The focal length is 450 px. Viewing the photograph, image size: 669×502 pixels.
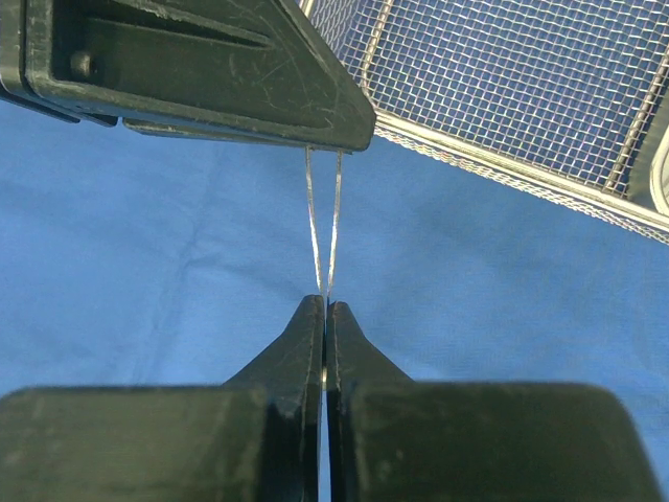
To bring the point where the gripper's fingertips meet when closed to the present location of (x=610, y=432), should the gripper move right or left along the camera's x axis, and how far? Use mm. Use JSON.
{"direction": "right", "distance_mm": 23}

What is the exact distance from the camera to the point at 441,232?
0.872ft

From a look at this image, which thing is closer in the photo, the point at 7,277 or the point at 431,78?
the point at 431,78

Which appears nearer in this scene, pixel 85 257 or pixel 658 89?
pixel 658 89

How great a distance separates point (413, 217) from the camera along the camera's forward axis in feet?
0.882

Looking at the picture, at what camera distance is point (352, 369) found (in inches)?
3.44

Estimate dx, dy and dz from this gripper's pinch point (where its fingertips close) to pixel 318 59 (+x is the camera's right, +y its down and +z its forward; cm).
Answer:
(-0.1, -7.1, -2.9)

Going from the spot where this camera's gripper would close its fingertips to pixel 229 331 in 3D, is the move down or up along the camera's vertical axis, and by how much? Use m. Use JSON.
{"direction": "down", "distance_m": 0.032}

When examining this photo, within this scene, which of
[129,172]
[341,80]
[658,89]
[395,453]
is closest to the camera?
[395,453]

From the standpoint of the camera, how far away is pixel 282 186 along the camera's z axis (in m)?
0.284

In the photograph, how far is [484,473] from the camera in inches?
1.19

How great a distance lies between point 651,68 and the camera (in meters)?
0.246

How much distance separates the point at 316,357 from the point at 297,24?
8.5cm

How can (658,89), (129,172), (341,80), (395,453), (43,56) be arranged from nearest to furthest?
(395,453), (43,56), (341,80), (658,89), (129,172)

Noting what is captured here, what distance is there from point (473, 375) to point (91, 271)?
0.260 m

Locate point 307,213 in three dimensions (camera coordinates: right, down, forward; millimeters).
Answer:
(-16, -23, 281)

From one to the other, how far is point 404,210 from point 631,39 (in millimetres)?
155

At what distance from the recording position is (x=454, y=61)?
0.263 m

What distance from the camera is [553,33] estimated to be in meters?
0.253

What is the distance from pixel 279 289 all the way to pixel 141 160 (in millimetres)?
128

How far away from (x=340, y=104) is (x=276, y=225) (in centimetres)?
16.7

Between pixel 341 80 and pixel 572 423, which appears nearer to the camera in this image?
pixel 572 423

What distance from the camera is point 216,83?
115 millimetres

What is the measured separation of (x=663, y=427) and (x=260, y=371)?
0.853 feet

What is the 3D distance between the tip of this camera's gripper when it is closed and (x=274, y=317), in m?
0.142

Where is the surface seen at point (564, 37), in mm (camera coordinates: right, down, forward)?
(129, -119, 251)

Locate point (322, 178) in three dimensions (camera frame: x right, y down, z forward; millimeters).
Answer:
(-7, -45, 279)
